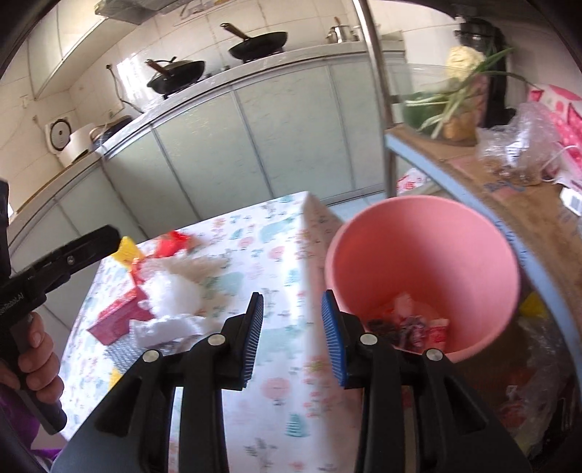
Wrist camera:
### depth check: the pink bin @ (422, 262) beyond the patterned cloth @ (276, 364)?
Yes

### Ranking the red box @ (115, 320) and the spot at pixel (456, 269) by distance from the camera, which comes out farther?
The spot at pixel (456, 269)

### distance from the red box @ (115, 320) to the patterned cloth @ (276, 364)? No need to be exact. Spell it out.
Twenty-four centimetres

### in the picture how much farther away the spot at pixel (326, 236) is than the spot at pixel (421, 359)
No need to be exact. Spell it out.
Twenty-seven centimetres

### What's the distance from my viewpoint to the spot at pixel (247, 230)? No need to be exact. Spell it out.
Thirty-four centimetres

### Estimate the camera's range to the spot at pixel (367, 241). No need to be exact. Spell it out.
Twenty-nine centimetres

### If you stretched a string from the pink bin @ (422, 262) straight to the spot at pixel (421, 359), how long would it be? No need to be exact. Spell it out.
Thirty-one centimetres

